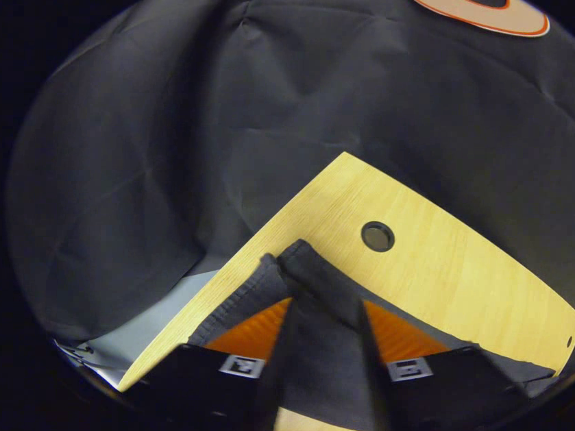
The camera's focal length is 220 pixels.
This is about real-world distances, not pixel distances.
How far is it from the spot at pixel (x=480, y=210) over to the spot at pixel (x=462, y=173)?
Answer: 4.0 inches
how far apart the spot at pixel (x=222, y=203) and the spot at pixel (x=451, y=237)
Answer: 26.6 inches
How far back from the lens is the spot at pixel (x=451, y=237)?
Answer: 12.5 inches
How far apart, point to point, are the spot at pixel (x=467, y=239) and the spot at pixel (x=432, y=231)?
Answer: 3.6 inches
